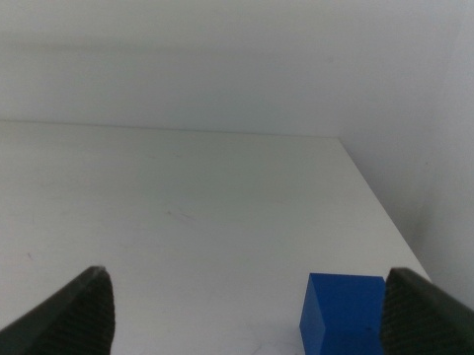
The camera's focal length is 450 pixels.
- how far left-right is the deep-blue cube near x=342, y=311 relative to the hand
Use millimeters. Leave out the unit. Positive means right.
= 61
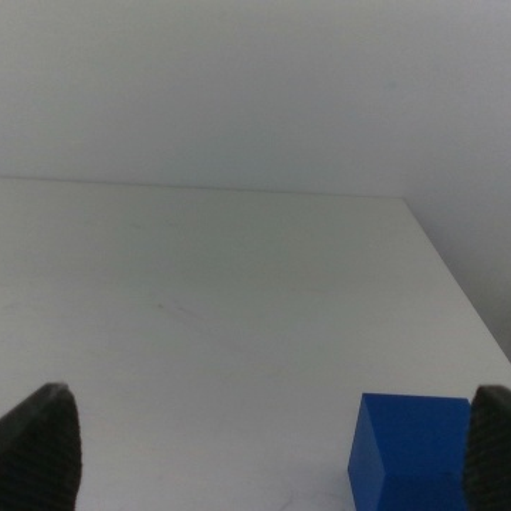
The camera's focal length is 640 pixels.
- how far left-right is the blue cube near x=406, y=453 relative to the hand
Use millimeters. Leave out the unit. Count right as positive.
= 60
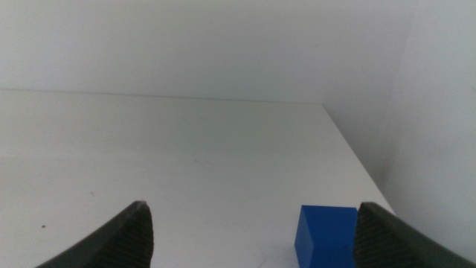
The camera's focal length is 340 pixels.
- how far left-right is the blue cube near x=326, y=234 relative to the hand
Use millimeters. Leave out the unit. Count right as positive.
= 63
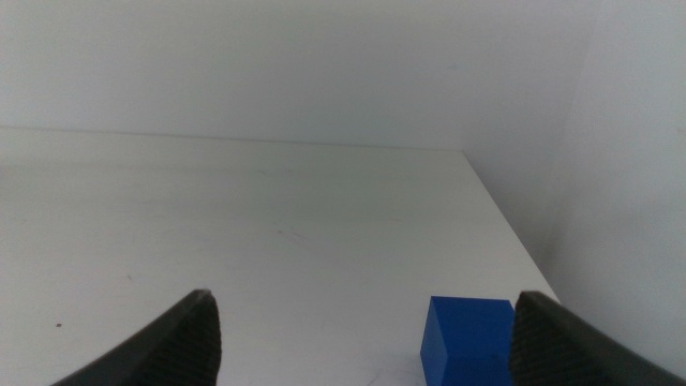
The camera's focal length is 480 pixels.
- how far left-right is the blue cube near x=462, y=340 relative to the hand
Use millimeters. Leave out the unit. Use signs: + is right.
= 58
